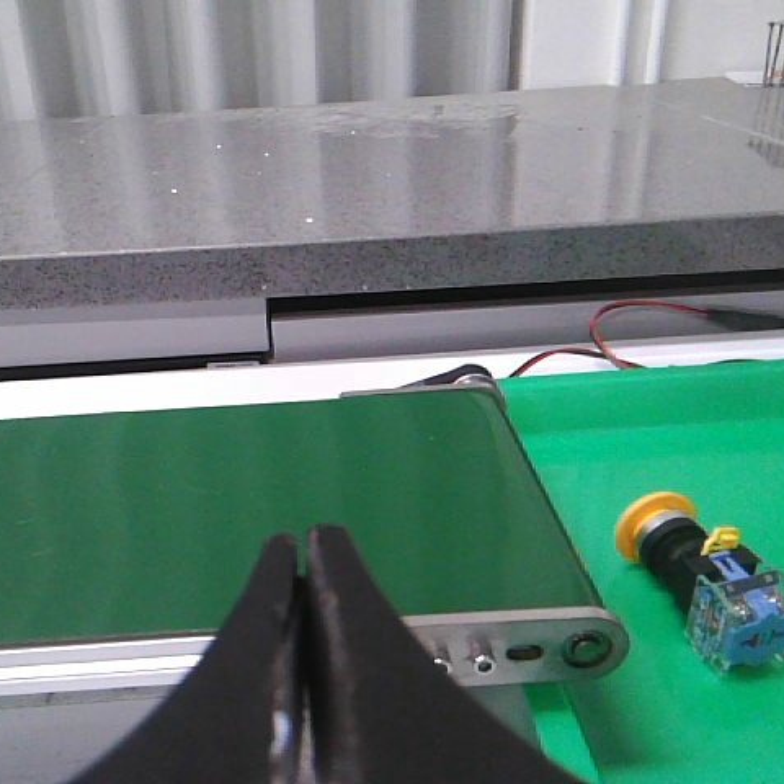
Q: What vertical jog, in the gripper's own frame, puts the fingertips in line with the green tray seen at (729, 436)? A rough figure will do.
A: down by 11 cm
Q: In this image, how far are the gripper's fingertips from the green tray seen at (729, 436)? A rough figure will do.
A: ~37 cm
